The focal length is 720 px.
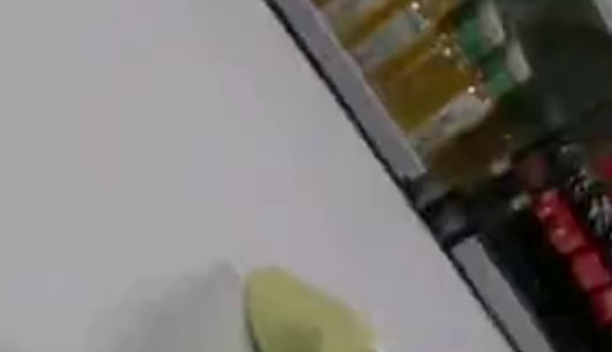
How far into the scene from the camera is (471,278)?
1.12 metres

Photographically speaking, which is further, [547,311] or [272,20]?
[547,311]

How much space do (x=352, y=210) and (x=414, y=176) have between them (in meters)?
0.65

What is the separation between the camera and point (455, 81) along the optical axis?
1062 millimetres

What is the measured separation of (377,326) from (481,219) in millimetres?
675

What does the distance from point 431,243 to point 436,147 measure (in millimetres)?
531

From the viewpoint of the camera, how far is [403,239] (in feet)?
1.66

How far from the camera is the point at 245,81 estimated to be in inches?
15.77

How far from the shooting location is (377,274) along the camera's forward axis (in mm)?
411

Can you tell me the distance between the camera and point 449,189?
3.323ft

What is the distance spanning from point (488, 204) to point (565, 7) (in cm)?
46.6

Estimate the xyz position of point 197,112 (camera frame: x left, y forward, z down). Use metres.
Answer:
(0.049, 0.328, -0.028)

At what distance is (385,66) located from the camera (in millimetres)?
1063

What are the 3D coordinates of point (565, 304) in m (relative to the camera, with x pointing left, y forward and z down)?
(-0.420, 1.163, 0.210)

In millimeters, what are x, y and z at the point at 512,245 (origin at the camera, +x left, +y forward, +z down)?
(-326, 1140, 112)

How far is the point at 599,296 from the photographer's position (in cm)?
114.1

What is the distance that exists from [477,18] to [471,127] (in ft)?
0.51

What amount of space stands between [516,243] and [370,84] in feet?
1.13

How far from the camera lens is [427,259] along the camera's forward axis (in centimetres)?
52.9
